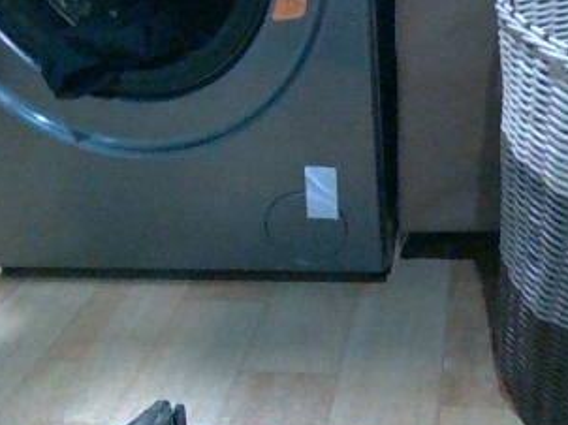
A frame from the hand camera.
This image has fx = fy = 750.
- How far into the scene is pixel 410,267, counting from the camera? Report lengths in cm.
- 109.6 cm.
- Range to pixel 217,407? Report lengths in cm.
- 90.2 cm.
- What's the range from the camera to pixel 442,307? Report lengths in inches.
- 39.7 in.
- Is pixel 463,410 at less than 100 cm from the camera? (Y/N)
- Y.
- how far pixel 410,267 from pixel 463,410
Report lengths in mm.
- 288 mm.
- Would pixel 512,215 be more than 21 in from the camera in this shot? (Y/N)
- Y.
